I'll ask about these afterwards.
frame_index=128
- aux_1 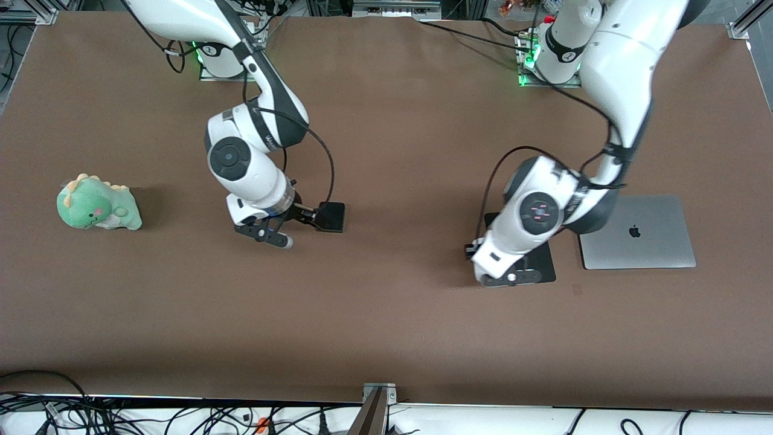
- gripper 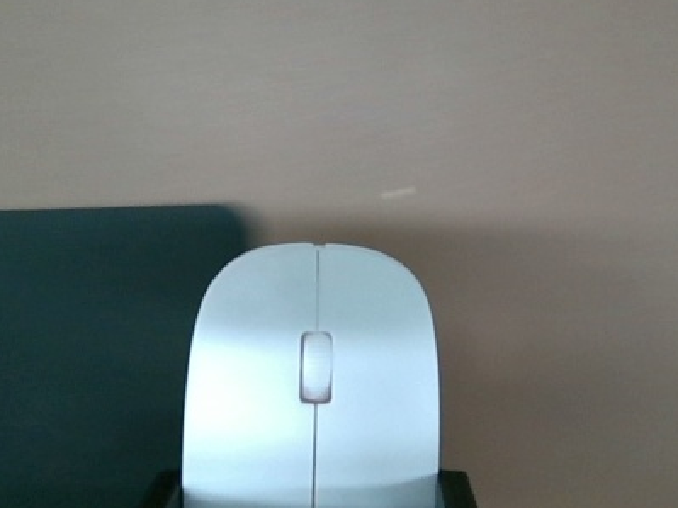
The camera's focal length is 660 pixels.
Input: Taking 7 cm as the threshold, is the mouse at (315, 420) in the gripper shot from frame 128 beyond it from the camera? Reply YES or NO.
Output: YES.
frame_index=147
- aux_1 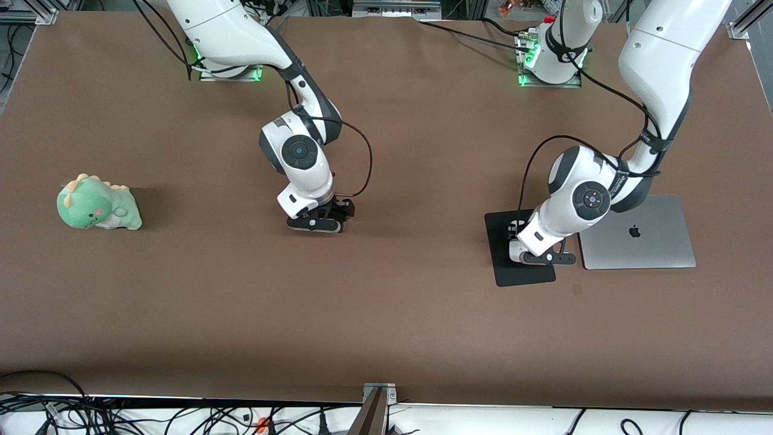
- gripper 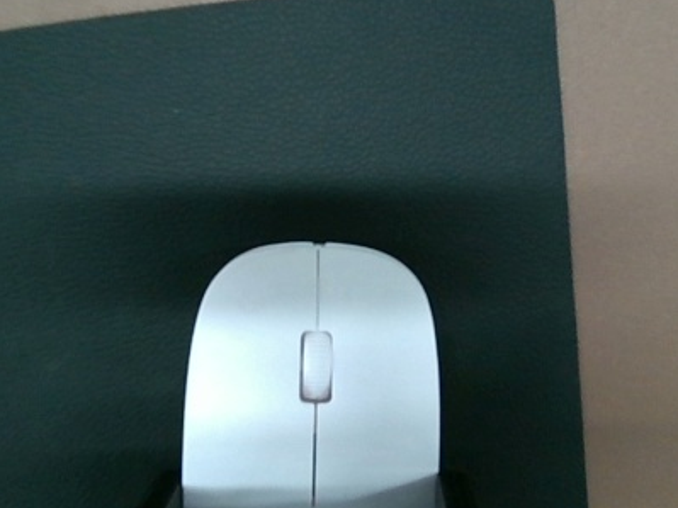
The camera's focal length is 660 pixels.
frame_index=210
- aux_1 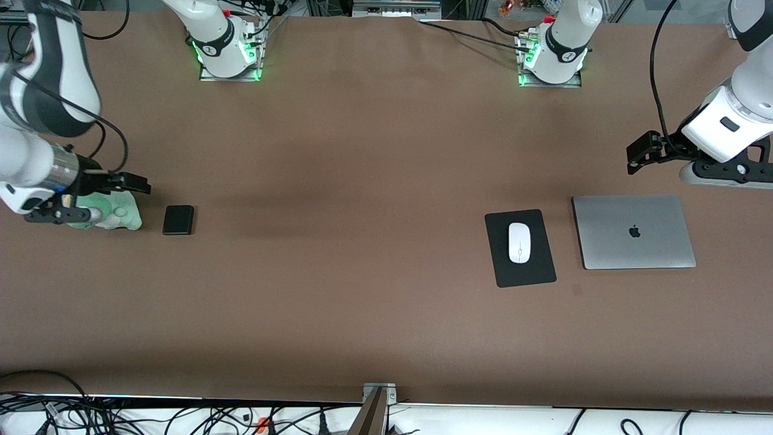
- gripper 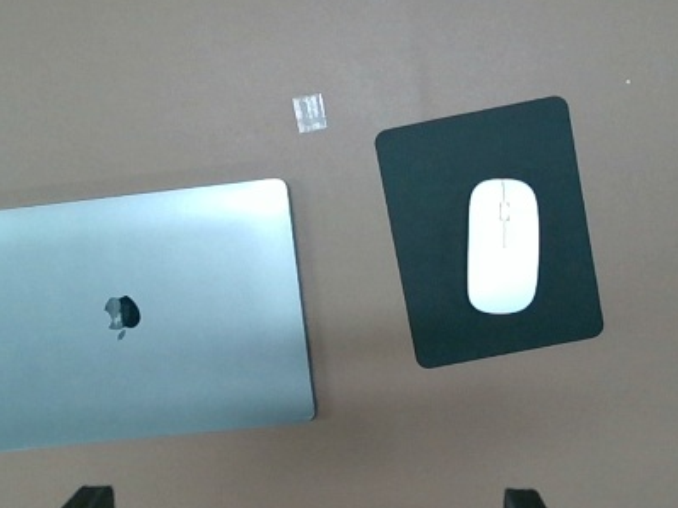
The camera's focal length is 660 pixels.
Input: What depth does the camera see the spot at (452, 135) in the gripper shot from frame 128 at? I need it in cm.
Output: About 23.5 cm.
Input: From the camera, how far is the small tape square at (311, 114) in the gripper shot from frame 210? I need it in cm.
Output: About 55.5 cm.
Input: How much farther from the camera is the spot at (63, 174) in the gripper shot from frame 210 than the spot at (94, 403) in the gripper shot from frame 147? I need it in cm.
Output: 39.7 cm.
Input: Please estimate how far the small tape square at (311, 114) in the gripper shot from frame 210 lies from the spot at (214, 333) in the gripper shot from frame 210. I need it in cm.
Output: About 20.4 cm.
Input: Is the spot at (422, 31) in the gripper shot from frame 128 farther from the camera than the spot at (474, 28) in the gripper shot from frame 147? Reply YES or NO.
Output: YES.
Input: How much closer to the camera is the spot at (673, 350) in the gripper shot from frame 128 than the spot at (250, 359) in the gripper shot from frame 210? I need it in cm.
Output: 32.1 cm.
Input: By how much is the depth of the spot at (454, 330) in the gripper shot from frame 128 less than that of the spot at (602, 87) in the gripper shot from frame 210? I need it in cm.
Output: 29.7 cm.
